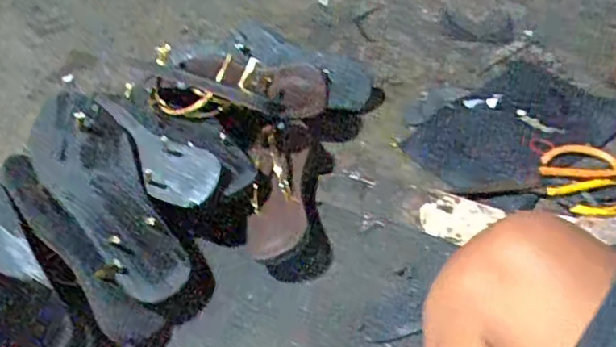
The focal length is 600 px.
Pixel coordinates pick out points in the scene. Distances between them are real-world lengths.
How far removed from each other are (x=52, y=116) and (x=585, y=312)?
0.557m

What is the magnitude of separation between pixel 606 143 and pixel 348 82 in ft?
1.209

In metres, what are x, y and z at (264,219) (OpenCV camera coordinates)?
(-0.050, 0.052, 0.694)

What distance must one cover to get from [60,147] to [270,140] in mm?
240

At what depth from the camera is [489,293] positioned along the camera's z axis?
0.410 metres

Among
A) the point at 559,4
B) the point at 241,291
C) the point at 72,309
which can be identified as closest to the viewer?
the point at 72,309

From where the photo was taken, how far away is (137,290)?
24.67 inches

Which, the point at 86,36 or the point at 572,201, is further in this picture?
the point at 86,36

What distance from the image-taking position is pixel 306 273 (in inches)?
26.59

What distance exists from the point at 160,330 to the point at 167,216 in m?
0.124

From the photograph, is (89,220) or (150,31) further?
(150,31)

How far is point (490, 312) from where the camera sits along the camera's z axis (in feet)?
1.336

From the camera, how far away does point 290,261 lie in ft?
2.231

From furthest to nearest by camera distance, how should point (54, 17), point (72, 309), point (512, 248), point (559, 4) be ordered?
point (54, 17)
point (559, 4)
point (72, 309)
point (512, 248)

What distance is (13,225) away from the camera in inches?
23.74

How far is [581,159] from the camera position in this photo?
0.761 m

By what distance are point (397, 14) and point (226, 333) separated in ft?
1.856

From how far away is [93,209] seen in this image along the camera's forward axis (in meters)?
0.631

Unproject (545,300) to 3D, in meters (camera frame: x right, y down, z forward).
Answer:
(0.161, 0.086, 0.407)

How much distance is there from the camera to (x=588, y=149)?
2.524 ft

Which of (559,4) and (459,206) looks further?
(559,4)

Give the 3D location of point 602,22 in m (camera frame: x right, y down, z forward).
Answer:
(0.426, -0.217, 0.871)

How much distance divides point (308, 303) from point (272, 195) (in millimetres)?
134
